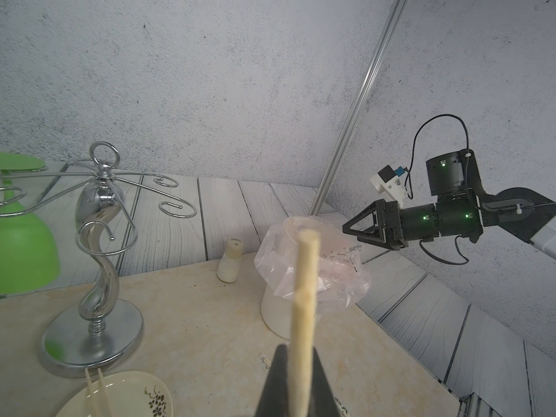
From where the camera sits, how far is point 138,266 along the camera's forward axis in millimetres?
604

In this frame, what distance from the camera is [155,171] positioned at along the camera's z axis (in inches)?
21.28

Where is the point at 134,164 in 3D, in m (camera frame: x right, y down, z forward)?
(-0.298, -0.085, 0.508)

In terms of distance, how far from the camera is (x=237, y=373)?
45.9 centimetres

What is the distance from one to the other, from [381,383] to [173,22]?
2.760 feet

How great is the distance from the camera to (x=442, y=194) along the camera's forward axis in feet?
1.180

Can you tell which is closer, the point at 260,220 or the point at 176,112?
the point at 176,112

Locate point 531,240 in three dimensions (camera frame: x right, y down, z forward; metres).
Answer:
(0.342, 0.040, 0.294)

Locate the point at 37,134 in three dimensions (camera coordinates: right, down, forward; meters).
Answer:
(-0.386, -0.110, 0.401)

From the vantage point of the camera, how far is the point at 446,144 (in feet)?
2.161

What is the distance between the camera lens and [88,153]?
0.452 meters

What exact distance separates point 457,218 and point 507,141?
1.346 feet

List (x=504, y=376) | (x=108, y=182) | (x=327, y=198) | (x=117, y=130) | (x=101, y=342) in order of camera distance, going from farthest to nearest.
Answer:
(x=327, y=198) > (x=504, y=376) > (x=117, y=130) > (x=101, y=342) > (x=108, y=182)

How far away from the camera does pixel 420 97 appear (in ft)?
2.317

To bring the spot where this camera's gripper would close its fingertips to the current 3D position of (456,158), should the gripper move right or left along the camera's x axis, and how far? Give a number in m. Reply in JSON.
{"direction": "right", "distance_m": 0.267}

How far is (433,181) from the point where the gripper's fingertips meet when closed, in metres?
0.381

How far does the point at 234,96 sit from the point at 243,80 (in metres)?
0.039

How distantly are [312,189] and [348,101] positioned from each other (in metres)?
0.323

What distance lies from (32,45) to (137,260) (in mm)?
413

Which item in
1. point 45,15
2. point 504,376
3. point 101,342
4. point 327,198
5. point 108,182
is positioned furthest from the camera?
point 327,198

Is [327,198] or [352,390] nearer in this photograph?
[352,390]

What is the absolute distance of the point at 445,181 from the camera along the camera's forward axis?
352 millimetres

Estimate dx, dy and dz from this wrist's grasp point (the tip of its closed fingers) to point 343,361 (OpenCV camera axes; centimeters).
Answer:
(16.1, 30.6, 46.9)

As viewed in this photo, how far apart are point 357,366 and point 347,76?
0.803 m

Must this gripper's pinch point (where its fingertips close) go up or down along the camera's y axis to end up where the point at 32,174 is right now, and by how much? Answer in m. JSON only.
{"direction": "up", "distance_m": 0.094}

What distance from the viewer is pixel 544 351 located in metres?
0.507

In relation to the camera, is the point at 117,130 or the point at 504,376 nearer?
the point at 117,130
